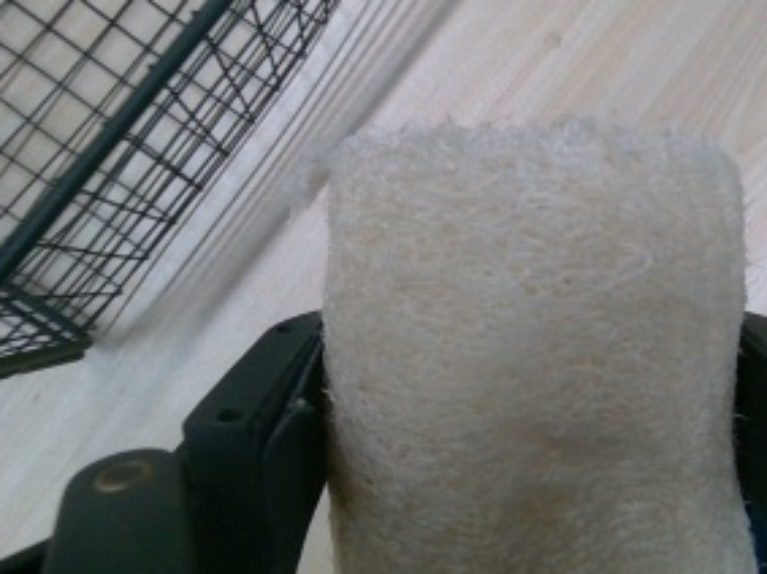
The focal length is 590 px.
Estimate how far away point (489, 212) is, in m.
0.069
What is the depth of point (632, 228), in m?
0.069
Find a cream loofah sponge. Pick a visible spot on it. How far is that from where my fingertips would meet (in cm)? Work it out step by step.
Where the fingertips would meet: at (519, 350), depth ≈ 11.4 cm
Cream loofah sponge: at (535, 282), depth ≈ 7.0 cm
Forward = object depth − fingertip depth = 7.0 − 11.4 = -4.4 cm
Right of the fingertips ≈ -0.2 cm
Down from the fingertips ≈ -1.1 cm
Total distance = √(forward² + right² + down²) = √((-4.4)² + (-0.2)² + (-1.1)²) = 4.5 cm
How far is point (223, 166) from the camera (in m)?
0.188
